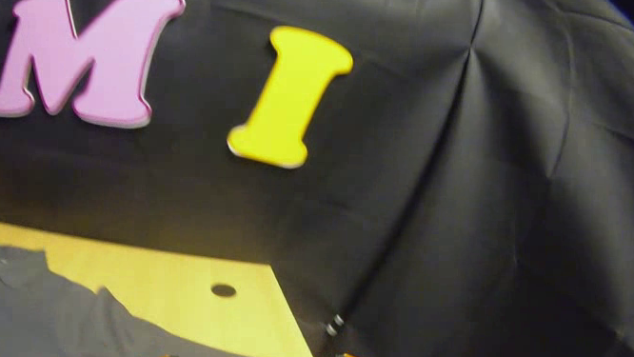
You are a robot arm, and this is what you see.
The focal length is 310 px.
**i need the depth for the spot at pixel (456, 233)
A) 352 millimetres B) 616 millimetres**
B

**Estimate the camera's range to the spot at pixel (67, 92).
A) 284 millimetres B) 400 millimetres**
B

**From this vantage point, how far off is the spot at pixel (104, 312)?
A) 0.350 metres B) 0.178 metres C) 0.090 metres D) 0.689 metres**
A

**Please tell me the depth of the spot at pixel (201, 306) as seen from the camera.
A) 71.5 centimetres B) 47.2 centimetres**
B

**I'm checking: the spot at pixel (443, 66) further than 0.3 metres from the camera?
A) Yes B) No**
A

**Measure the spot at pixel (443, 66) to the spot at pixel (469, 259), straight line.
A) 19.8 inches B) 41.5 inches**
A

